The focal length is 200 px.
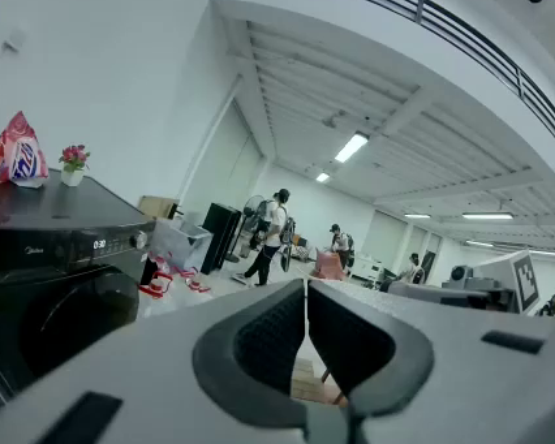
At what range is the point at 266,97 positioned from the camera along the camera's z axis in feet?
9.162

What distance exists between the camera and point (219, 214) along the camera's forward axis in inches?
114.10

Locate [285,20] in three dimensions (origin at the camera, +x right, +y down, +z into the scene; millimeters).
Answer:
(17, -1472, 987)

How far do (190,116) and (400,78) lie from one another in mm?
2091

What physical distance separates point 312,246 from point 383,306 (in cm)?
552.7

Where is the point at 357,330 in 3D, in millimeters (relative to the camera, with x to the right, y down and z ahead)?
(31, 45, 72)

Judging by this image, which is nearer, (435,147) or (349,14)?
(349,14)

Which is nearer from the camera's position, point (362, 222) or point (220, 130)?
point (220, 130)

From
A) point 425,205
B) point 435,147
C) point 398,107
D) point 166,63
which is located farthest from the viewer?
point 425,205

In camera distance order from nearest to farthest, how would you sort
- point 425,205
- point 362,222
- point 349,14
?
point 349,14
point 425,205
point 362,222

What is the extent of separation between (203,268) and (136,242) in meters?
2.497

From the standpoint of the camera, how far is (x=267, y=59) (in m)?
1.852

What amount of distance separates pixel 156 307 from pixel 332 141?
349.4 cm

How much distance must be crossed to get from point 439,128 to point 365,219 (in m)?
3.824

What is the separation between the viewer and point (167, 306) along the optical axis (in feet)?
2.989

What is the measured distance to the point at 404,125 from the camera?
1.952 m

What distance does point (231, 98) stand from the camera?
2.149m

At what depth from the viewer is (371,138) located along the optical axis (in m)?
2.408

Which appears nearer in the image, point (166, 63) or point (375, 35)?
point (375, 35)

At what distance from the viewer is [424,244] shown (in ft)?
16.417

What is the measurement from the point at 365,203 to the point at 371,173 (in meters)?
1.476

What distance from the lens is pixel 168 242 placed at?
178.0 cm

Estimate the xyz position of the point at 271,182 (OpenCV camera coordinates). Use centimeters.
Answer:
(-18.0, -111.9, 558.2)
